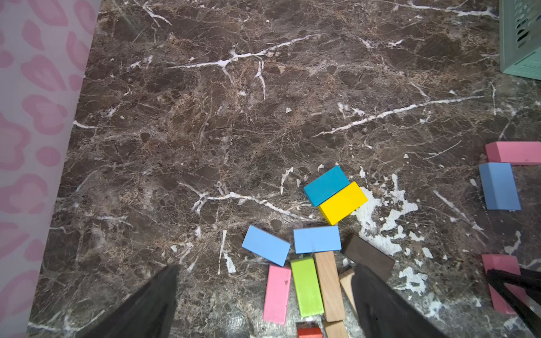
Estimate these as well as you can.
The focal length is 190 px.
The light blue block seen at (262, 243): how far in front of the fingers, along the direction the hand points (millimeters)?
122 millimeters

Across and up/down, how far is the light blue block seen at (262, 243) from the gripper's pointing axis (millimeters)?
Left: 3 millimeters / down: 111 millimeters

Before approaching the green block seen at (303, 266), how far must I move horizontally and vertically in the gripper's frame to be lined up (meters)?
Right: 0.050 meters / down: 0.130 meters

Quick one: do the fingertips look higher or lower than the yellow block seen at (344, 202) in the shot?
Lower

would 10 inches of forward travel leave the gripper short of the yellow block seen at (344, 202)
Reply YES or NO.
NO

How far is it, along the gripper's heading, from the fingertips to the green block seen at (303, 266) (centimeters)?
10.3 centimeters

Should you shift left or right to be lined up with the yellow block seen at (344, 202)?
Right

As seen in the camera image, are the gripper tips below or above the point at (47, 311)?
Above

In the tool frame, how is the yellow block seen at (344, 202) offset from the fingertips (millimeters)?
Right: 110 millimeters / down: 69 millimeters / forward: 151 millimeters

